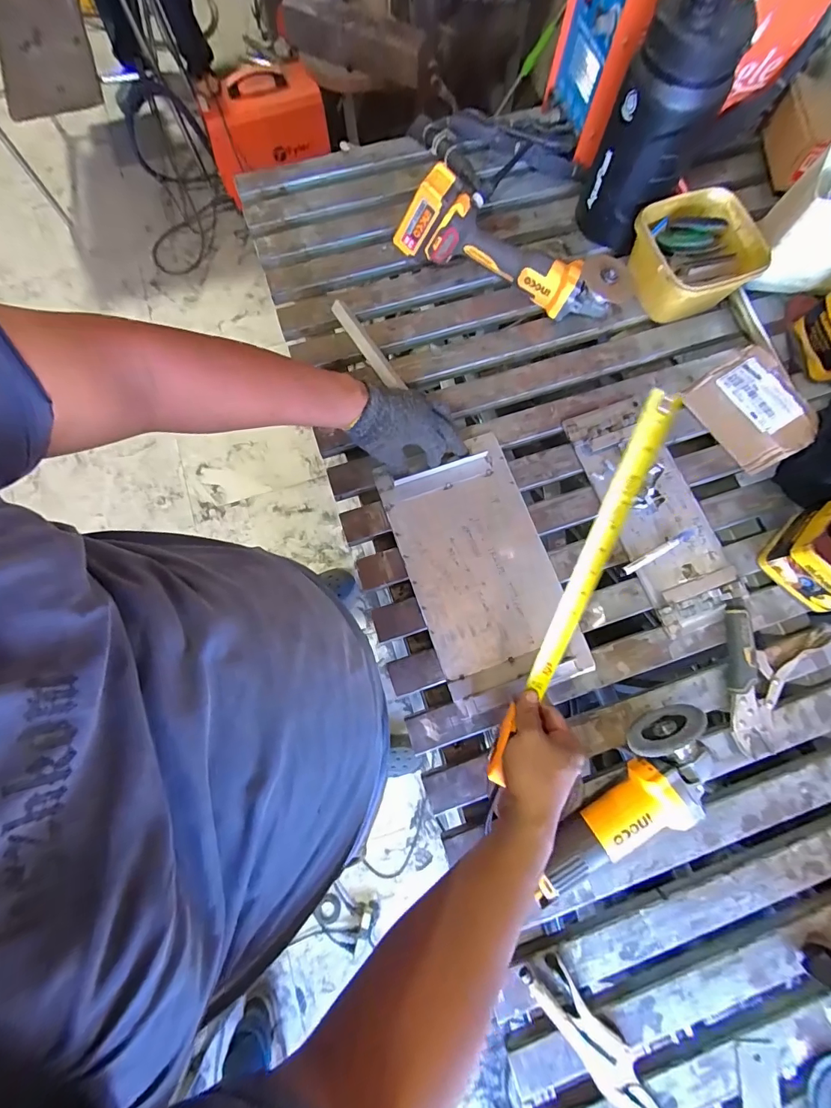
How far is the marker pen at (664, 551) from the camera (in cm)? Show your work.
Opposite edges: (623, 573), (697, 529)
True size across the line of sight ≈ 12.6 cm
Apparent size = sqrt((697 - 623)^2 + (573 - 529)^2) = 86 px
Focal length ≈ 420 px
Depth = focal length * true size / apparent size = 420 * 12.6 / 86 = 61.5 cm
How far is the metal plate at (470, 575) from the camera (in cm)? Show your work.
Opposite edges: (416, 474), (508, 701)
True size across the line of sight ≈ 35.5 cm
Apparent size = sqrt((508 - 416)^2 + (701 - 474)^2) = 245 px
Depth = focal length * true size / apparent size = 420 * 35.5 / 245 = 60.9 cm
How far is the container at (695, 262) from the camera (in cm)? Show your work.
Opposite edges: (631, 285), (756, 223)
True size across the line of sight ≈ 22.8 cm
Apparent size = sqrt((756 - 631)^2 + (285 - 223)^2) = 140 px
Depth = focal length * true size / apparent size = 420 * 22.8 / 140 = 68.4 cm
